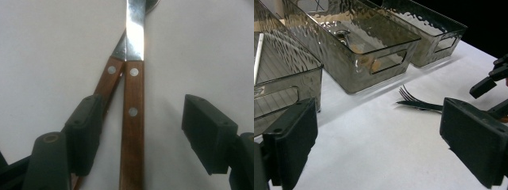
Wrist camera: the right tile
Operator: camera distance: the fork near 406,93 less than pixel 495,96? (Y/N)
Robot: Y.
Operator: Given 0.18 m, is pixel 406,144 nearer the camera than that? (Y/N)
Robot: N.
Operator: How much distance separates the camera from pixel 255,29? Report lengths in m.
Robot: 0.343 m.
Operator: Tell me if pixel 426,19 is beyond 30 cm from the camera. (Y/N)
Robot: Y.
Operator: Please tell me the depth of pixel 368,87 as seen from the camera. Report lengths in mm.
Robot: 305 mm.
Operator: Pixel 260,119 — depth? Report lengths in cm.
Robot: 18.0 cm.
